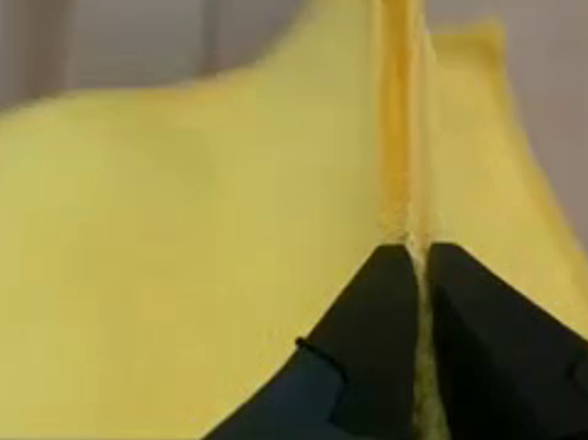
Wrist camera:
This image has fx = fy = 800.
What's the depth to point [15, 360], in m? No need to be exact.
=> about 0.18 m
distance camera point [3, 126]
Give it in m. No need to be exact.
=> about 0.22 m
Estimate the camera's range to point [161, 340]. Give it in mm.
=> about 181 mm
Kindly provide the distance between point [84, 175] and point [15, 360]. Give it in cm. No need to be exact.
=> about 5 cm
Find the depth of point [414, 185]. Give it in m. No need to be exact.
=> about 0.14 m
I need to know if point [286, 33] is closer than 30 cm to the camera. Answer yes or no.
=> yes
